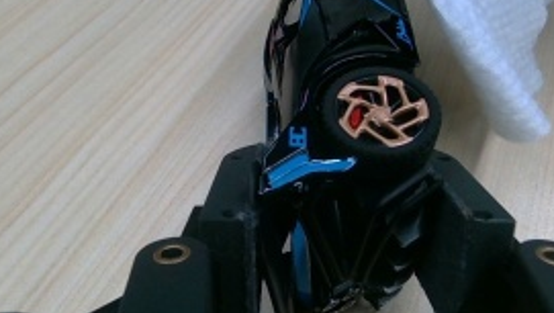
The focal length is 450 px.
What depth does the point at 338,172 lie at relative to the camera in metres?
0.07

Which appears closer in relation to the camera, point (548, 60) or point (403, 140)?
point (403, 140)

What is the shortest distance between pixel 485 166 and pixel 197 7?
5.91 inches

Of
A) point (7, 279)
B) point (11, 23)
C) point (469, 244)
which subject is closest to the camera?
point (469, 244)

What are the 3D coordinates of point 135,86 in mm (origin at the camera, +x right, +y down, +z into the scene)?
(-58, -29, 187)

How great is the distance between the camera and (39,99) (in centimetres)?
18.9

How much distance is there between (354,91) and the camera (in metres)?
0.07

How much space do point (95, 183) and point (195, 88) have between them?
0.175 ft

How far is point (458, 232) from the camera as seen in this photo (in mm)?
69

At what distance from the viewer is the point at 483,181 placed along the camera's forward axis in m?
0.14

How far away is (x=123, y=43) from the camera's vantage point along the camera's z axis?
0.20 metres

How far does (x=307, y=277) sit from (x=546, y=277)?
40 millimetres

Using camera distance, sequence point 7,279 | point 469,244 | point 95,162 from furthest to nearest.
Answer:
1. point 95,162
2. point 7,279
3. point 469,244

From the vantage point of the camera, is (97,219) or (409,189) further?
(97,219)

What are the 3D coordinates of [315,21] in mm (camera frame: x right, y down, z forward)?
(8, -27, 90)

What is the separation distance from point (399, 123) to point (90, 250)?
11.4 centimetres

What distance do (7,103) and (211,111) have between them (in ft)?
0.29

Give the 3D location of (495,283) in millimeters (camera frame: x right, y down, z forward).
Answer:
(35, 20, 69)

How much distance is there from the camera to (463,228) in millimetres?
67

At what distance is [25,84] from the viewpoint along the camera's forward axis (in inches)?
7.70

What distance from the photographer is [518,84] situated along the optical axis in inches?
4.43

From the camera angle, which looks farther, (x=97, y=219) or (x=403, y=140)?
(x=97, y=219)

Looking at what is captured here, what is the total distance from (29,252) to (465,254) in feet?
0.44
